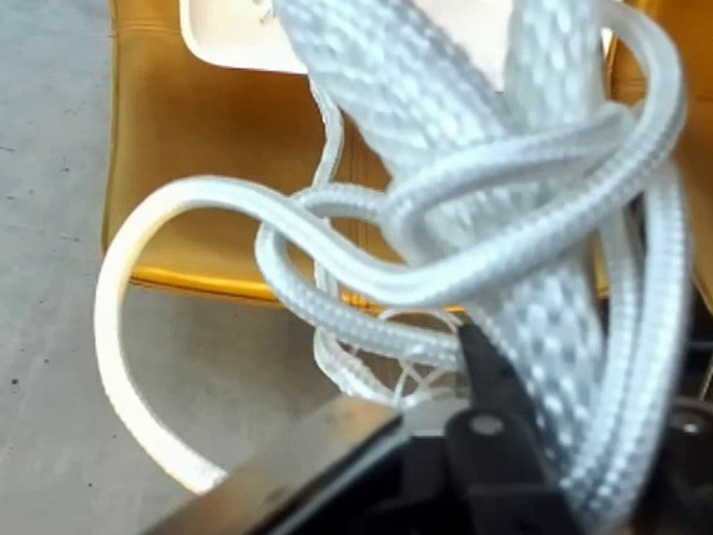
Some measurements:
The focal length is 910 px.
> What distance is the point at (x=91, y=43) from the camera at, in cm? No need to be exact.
Somewhere near 133 cm.
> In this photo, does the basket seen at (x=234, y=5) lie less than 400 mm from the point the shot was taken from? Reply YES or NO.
NO.
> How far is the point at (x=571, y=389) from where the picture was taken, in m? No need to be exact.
Close to 0.14 m.
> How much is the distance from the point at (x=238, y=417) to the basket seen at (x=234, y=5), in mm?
Estimated: 319 mm.
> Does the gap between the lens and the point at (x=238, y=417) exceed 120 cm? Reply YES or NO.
NO.
